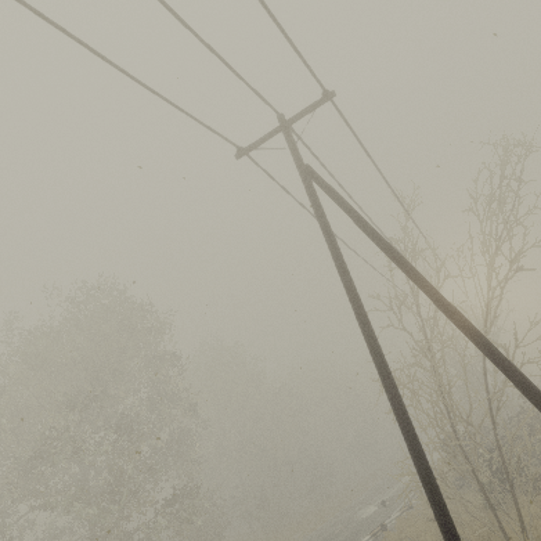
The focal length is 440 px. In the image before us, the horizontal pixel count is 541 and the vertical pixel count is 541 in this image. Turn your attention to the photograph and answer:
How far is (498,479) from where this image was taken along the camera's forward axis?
759 inches

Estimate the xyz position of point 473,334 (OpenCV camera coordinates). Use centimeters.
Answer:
(366, 114, 805)

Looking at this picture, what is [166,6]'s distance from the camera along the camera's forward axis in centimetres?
704

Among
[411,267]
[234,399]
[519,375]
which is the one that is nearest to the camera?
[519,375]

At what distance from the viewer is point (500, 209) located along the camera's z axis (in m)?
15.0

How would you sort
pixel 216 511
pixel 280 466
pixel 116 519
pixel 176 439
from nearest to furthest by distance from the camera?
pixel 116 519, pixel 176 439, pixel 216 511, pixel 280 466

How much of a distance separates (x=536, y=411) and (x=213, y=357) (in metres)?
31.2

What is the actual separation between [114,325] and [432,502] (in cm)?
2200

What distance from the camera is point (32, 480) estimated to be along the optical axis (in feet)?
74.8

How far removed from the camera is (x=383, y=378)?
28.5 ft

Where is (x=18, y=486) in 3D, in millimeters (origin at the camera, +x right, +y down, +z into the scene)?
(-12272, 10471, 22159)

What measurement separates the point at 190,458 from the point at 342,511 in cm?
1461

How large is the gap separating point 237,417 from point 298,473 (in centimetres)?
894

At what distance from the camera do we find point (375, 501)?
33.3 metres

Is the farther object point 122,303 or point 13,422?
point 122,303

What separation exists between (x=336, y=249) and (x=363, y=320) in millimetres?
1646

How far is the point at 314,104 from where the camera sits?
34.7 feet

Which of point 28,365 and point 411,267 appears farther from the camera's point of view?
point 28,365

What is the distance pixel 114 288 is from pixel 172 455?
11371mm

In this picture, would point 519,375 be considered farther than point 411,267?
No
